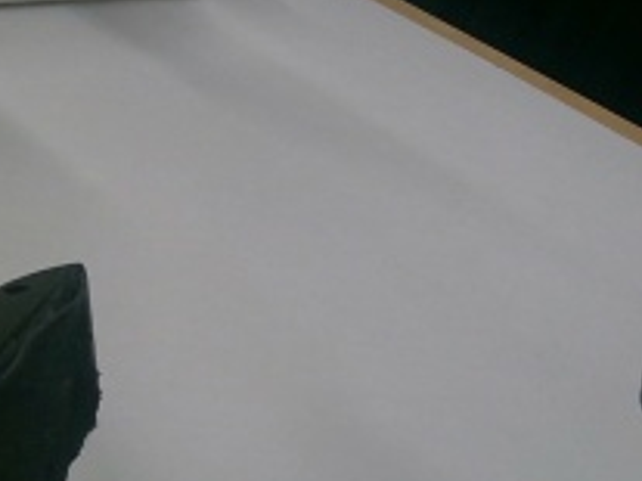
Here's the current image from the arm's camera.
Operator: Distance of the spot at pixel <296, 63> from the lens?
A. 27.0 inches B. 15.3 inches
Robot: B
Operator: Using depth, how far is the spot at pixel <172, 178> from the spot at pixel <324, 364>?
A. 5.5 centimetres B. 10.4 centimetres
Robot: B
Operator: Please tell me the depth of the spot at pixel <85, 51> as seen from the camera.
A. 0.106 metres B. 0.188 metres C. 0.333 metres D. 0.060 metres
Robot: C
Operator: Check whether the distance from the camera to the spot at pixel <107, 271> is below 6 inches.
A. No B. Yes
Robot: A
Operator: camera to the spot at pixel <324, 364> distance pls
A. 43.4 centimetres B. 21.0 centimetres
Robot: B
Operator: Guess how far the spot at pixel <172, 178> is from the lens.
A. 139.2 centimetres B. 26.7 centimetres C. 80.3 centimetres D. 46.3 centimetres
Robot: B
